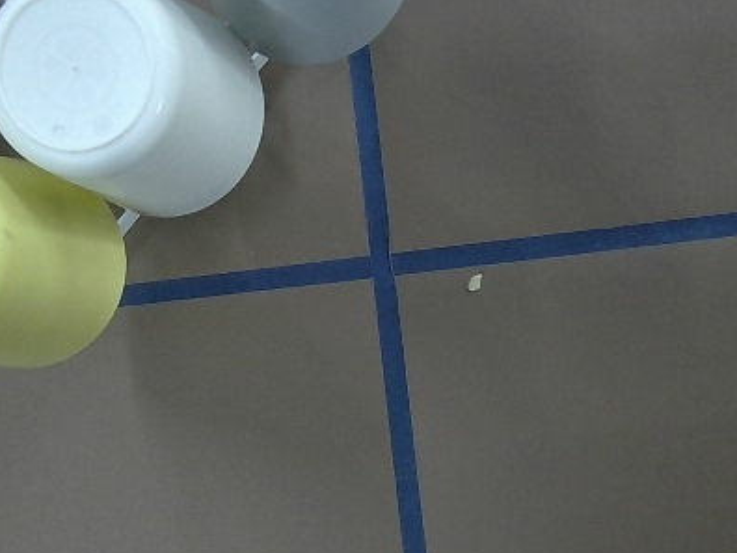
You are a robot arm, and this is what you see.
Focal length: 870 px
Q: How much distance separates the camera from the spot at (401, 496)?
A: ~0.37 m
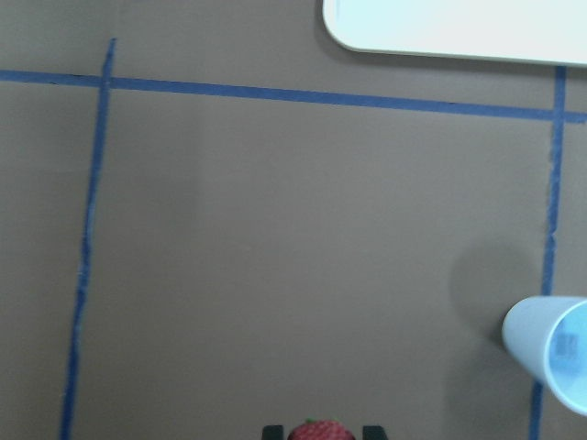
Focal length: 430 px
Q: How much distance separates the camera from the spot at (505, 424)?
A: ~0.36 m
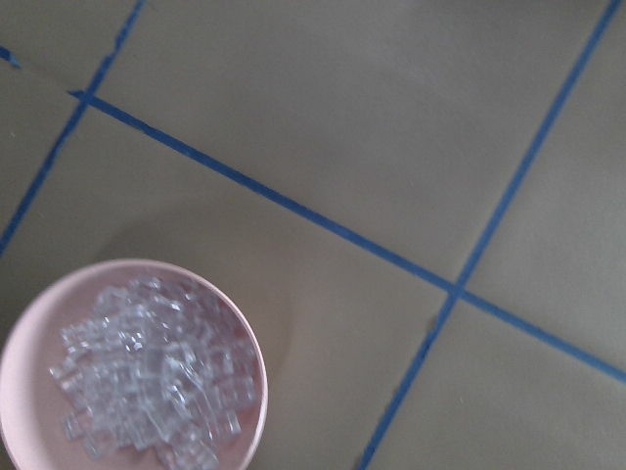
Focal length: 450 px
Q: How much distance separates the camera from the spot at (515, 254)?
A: ~0.43 m
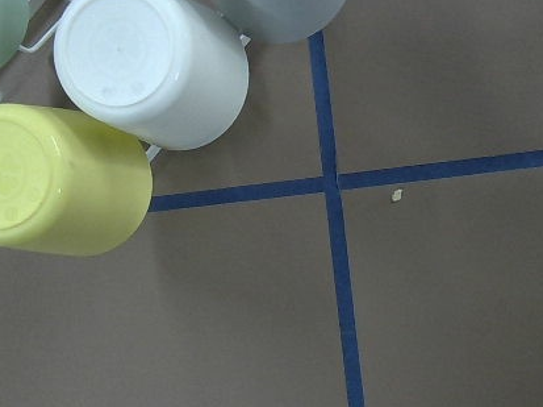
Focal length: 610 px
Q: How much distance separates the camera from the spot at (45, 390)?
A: ~0.40 m
